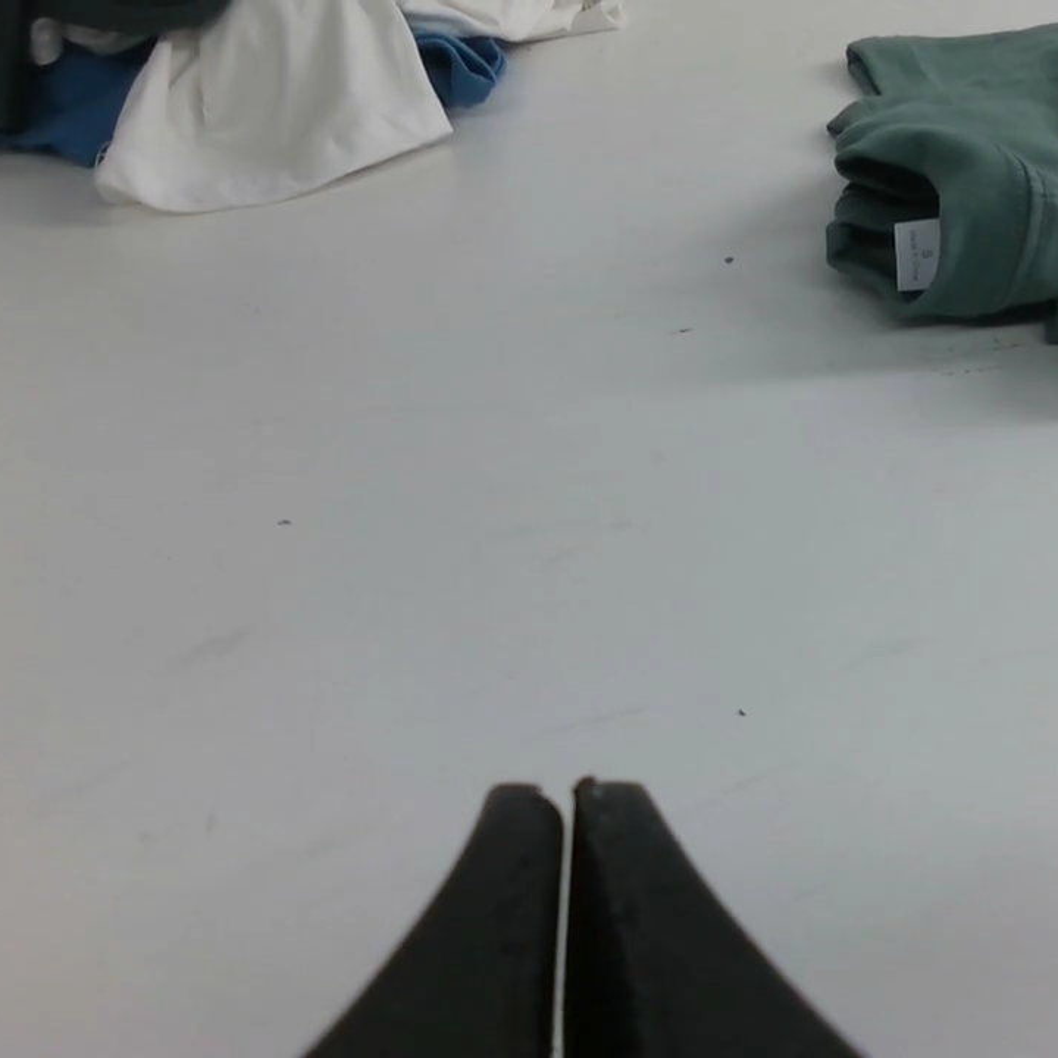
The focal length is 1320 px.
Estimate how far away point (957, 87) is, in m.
0.52
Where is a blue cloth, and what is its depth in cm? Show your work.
Position in the image: (463, 60)
Edge pixels: (426, 69), (504, 69)
Size in pixels = 504 - 426 = 78 px
Real size ≈ 3.4 cm
Distance = focal length * real size / size in pixels = 1320 * 3.4 / 78 = 57.5 cm
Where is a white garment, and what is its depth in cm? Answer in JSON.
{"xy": [279, 97], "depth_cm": 53.3}
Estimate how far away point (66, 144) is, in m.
0.57
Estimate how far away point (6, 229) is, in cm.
53.5
